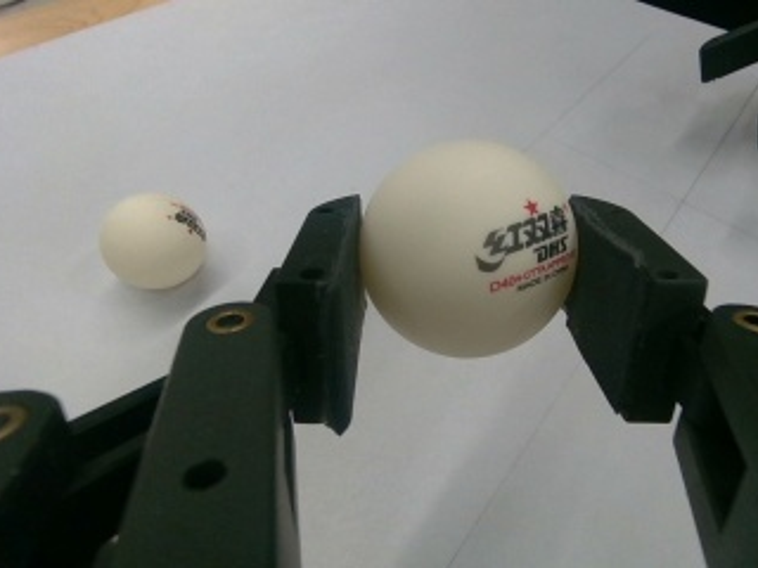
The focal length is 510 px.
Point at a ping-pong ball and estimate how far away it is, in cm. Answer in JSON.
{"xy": [467, 226], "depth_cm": 9.6}
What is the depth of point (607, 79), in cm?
37.8
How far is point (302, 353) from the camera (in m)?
0.084
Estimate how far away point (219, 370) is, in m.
0.066
